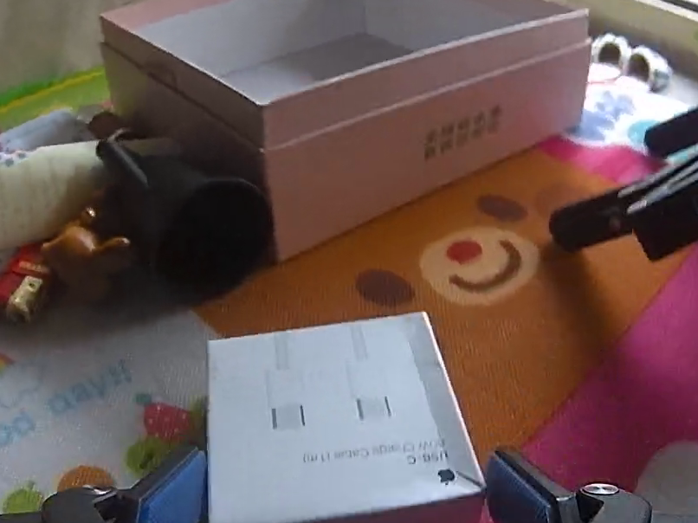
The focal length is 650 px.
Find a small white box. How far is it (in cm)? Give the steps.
Pixel: (339, 447)
Edge pixels: (209, 459), (463, 425)
Span in pixels = sqrt((463 - 209)^2 + (459 - 425)^2) = 256 px
Actual span: about 5.5 cm
Depth = focal length * actual span / span in pixels = 650 * 5.5 / 256 = 14.0 cm
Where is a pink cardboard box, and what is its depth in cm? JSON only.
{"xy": [358, 83], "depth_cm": 22.7}
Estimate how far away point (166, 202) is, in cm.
21.0
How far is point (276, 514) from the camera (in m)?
0.121
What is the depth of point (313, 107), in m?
0.222
